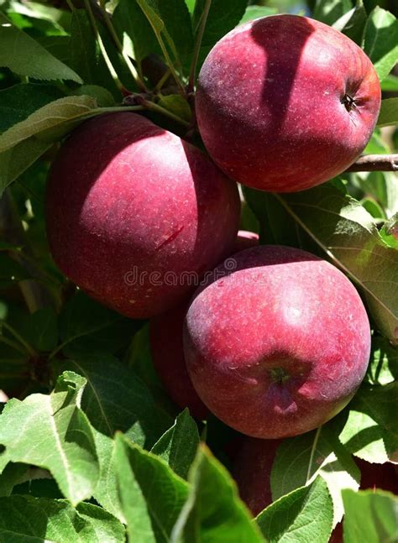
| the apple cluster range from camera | 0.47 metres |
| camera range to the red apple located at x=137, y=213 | 0.46 metres |
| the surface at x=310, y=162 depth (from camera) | 0.45 metres |
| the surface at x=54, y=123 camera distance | 0.47 metres |
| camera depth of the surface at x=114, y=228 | 0.46 metres |
